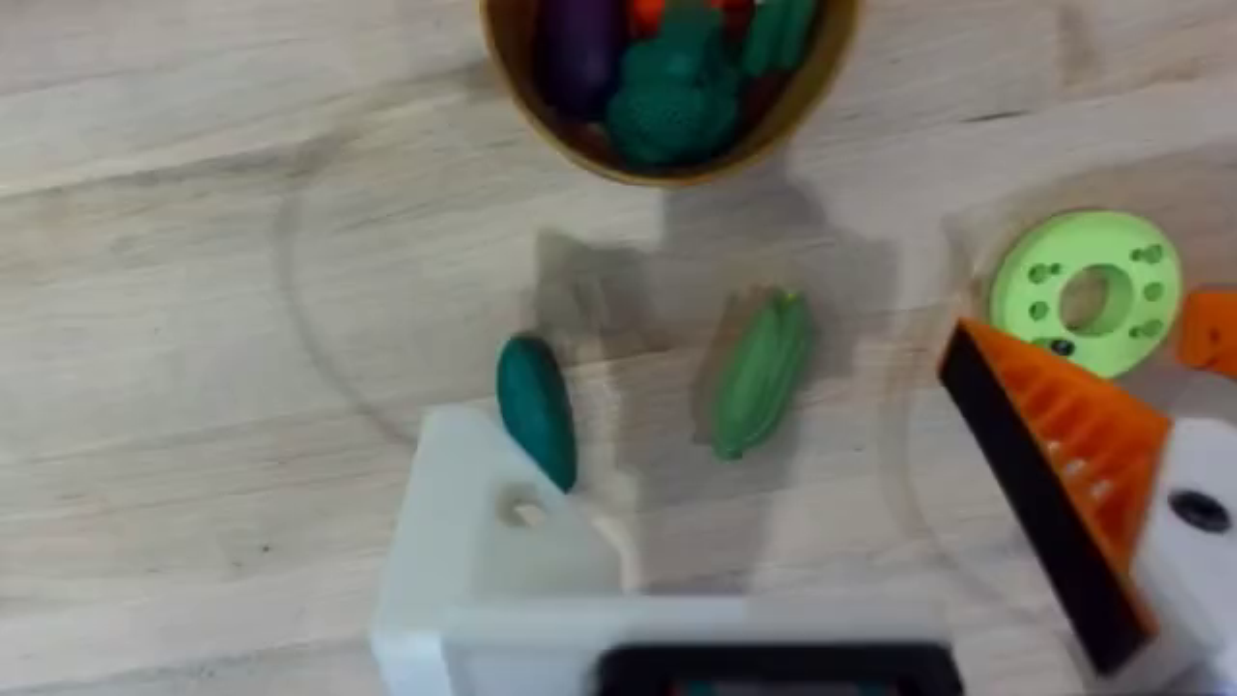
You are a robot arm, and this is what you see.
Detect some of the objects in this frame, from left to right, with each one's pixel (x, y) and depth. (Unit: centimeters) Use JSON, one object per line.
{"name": "dark green toy cucumber", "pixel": [532, 395], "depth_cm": 35.8}
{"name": "purple toy eggplant", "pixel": [578, 47], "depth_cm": 30.5}
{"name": "dark green toy cucumber", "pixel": [760, 376], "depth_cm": 35.4}
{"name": "brown bowl", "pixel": [785, 128], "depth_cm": 28.3}

